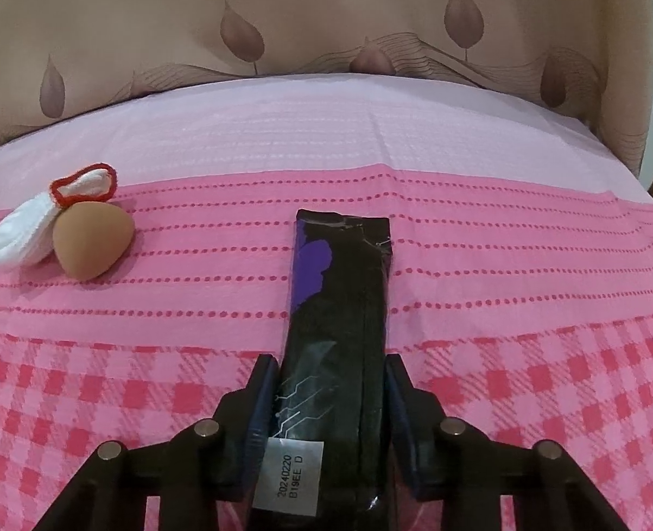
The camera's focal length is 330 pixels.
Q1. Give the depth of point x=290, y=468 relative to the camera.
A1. 3.3 inches

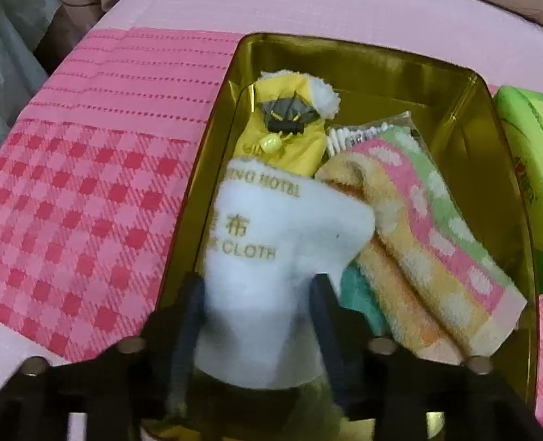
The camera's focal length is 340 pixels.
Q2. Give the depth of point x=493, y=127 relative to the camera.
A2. 7.0 inches

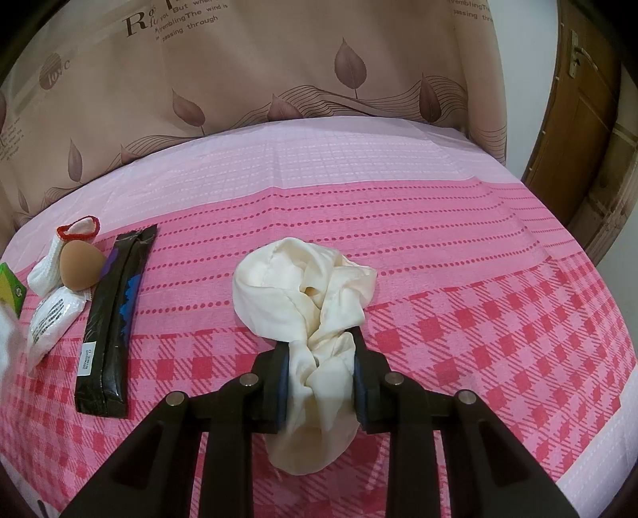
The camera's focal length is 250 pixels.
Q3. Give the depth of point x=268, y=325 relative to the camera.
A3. 4.1 inches

